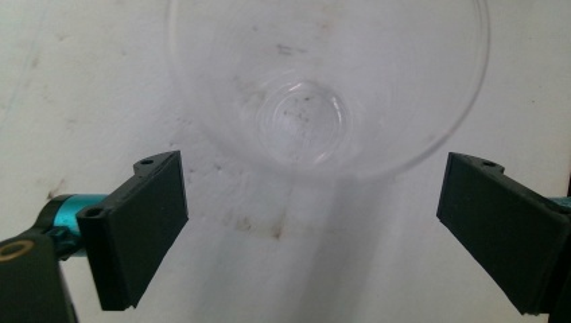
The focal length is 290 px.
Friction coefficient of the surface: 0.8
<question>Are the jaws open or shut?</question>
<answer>The jaws are open.</answer>
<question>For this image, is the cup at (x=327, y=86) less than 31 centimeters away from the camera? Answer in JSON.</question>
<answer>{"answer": true}</answer>
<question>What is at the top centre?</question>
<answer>It is a clear, round container like a cup or bowl.</answer>
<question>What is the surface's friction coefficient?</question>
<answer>The surface's friction coefficient is 0.8.</answer>
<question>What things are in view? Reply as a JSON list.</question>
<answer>["clear round container", "left gripper finger", "right gripper finger", "white marked surface"]</answer>
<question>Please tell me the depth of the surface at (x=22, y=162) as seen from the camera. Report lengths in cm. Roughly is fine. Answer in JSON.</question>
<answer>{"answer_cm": 15}</answer>
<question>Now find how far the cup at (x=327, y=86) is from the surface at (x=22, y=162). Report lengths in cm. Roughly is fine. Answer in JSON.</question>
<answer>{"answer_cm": 17}</answer>
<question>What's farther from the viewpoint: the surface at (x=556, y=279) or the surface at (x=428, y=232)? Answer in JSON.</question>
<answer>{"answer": "surface at (x=428, y=232)"}</answer>
